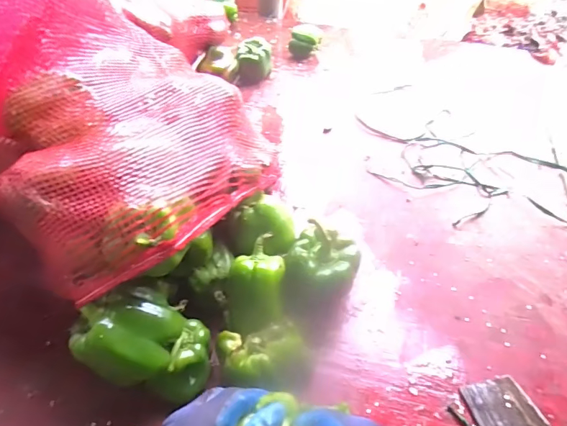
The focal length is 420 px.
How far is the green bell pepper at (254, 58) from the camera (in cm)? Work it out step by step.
Edge pixels: (254, 36), (254, 84)
True size ≈ 11.0 cm
Apparent size = 84 − 36 = 48 px
Distance from the camera = focal length × true size ÷ apparent size = 420 × 11.0 ÷ 48 = 96.2 cm
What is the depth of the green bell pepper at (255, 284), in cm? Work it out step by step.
Edge pixels: (258, 236), (252, 332)
True size ≈ 11.7 cm
Apparent size = √((258 − 252)² + (332 − 236)²) = 96 px
Distance from the camera = focal length × true size ÷ apparent size = 420 × 11.7 ÷ 96 = 51.2 cm
